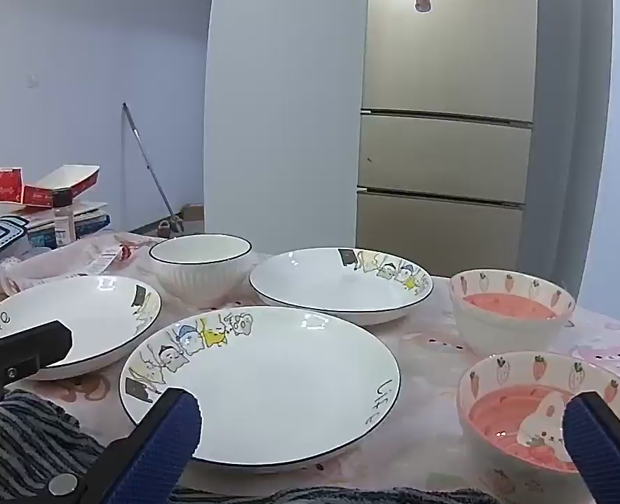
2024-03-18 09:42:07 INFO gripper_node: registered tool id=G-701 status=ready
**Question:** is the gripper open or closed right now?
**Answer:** Open

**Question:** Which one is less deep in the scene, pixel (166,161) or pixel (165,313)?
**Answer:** pixel (165,313)

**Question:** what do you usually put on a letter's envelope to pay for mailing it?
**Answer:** A postage stamp

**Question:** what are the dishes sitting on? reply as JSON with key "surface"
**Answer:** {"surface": "table with a patterned tablecloth"}

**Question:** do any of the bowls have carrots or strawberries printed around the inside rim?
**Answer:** Yes, they do

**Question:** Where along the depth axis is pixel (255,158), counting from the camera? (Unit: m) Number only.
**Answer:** 2.0

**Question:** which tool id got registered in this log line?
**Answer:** The registered tool id is G-701.

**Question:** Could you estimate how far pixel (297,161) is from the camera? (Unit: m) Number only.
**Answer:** 2.0

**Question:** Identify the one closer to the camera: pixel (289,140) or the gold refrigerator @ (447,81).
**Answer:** gold refrigerator @ (447,81)

